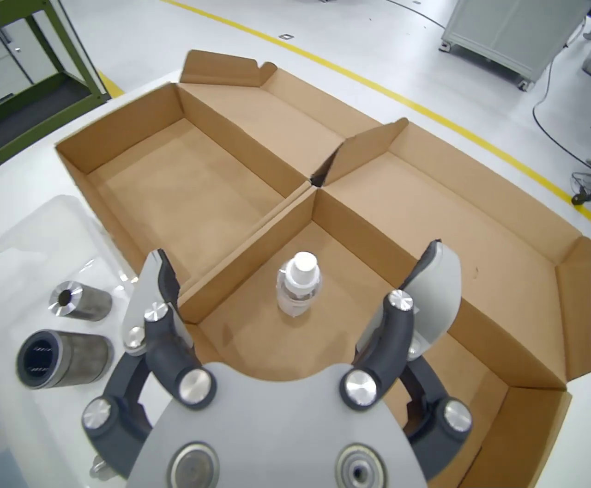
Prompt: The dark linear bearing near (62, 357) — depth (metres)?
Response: 0.179 metres.

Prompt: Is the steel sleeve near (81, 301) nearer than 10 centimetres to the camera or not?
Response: No

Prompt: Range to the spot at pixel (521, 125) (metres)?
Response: About 1.462 metres.

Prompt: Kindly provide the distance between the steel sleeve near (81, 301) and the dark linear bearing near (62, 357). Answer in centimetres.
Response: Roughly 6.0 centimetres.

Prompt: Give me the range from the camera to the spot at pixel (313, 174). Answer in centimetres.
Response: It's 27.1 centimetres away.

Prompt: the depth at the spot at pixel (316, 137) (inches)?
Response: I'd estimate 14.9 inches.

